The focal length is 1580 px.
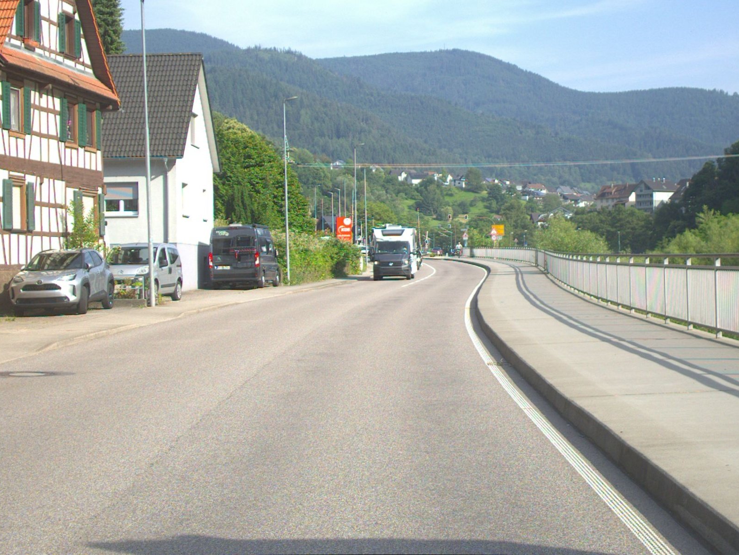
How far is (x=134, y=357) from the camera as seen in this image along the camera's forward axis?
23256 millimetres

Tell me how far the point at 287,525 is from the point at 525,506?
5.20ft

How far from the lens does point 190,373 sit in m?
20.2

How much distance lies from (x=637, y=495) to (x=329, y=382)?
916 centimetres

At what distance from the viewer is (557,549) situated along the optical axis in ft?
27.4

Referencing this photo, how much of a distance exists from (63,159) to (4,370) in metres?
22.4

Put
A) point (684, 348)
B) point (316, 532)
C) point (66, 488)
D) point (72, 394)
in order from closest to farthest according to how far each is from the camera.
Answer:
point (316, 532) < point (66, 488) < point (72, 394) < point (684, 348)

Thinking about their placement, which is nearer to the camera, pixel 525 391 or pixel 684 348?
pixel 525 391

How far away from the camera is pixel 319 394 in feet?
57.6

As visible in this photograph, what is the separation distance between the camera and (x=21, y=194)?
3931cm

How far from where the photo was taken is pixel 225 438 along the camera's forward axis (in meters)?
13.3

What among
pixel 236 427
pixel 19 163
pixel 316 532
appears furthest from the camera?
pixel 19 163

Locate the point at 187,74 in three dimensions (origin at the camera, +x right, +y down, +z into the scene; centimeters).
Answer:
(-704, -782, 6135)

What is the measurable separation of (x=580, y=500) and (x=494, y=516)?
0.93m

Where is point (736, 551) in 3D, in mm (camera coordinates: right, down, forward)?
(1815, 1342, 7812)

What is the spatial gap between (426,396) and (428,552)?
29.9 feet

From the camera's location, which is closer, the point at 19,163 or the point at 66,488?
the point at 66,488

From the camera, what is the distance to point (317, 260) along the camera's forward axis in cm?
7426

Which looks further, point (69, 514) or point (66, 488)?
point (66, 488)

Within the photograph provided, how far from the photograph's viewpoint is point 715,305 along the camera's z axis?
78.3ft

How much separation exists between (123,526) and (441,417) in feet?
20.7

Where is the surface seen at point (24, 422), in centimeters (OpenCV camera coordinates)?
(-315, 131, 1448)

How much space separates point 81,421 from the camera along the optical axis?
14.6m
